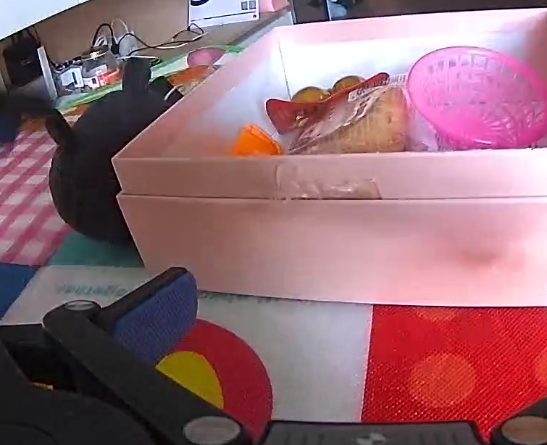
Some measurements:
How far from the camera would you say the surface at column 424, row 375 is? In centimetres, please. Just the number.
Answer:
18
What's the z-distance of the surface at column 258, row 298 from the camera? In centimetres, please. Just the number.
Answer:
24
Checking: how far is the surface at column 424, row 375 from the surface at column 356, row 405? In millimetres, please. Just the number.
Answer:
26
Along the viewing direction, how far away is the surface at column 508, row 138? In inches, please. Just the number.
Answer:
10
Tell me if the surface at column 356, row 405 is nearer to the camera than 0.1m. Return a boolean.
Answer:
False
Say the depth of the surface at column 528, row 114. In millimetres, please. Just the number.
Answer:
254
